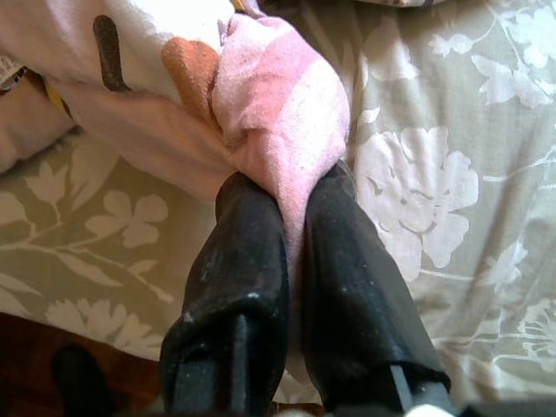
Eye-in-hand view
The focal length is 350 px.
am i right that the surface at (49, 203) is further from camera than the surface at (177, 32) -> Yes
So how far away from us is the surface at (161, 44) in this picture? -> 8.5 centimeters
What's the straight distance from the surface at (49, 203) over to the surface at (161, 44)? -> 21.4 centimeters
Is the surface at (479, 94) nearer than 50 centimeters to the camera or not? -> Yes
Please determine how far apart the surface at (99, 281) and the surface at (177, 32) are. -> 22.9 centimeters
